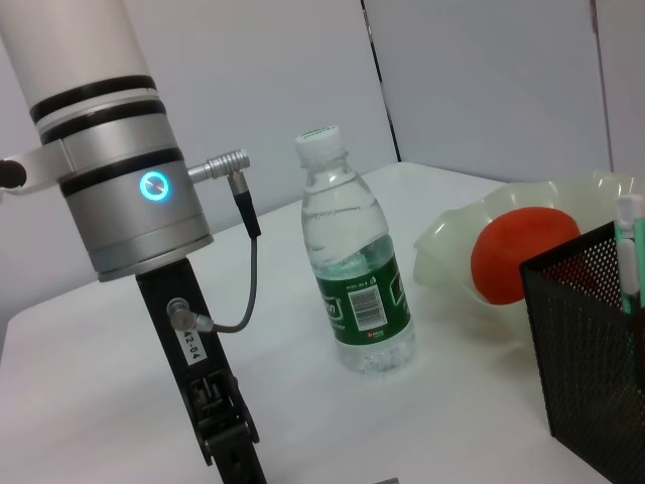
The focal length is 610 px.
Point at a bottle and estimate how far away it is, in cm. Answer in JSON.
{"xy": [354, 272], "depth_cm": 40.9}
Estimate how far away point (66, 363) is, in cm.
61.5
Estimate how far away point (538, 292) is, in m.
0.296
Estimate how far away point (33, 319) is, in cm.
76.1
